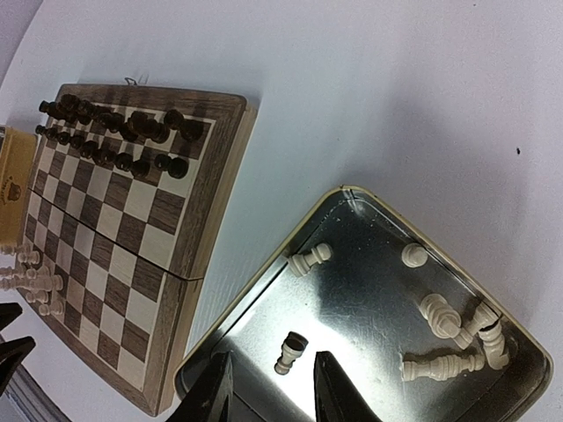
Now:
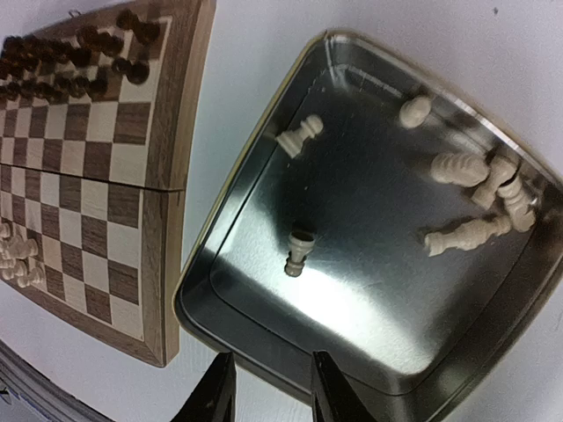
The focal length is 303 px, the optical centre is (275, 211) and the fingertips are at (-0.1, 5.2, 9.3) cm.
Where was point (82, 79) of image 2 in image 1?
[127, 157]
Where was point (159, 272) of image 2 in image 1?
[168, 343]
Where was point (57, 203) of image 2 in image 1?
[88, 255]
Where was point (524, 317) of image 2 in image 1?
out of view
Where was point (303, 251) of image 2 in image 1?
[292, 357]
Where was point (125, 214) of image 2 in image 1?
[147, 288]
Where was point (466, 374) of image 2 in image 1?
out of view
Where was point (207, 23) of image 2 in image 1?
[246, 130]
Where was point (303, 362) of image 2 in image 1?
out of view
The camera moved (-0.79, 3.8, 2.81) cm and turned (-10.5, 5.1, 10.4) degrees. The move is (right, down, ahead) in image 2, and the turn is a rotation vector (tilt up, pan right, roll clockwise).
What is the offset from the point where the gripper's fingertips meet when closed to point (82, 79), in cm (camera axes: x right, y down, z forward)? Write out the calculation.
Match in image 1: (127, 157)
Lens distortion: too large to triangulate
Depth by eye: about 17.0 cm
Right of the camera: about -13.6 cm
Down from the camera: about -9.3 cm
From the fingertips = (right, down, depth) - fingertips = (-13.6, -9.3, 17.0) - (-0.1, 5.2, 9.3) = (-13.5, -14.5, 7.7) cm
Is that point where the fingertips would close? no
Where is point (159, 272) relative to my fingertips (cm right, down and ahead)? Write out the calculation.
Match in image 1: (168, 343)
Lens distortion: too large to triangulate
Depth by eye: about 19.6 cm
Right of the camera: about -8.0 cm
Down from the camera: about 4.3 cm
From the fingertips = (right, down, depth) - fingertips = (-8.0, 4.3, 19.6) - (-0.1, 5.2, 9.3) = (-7.9, -0.9, 10.3) cm
Is that point where the fingertips would close? no
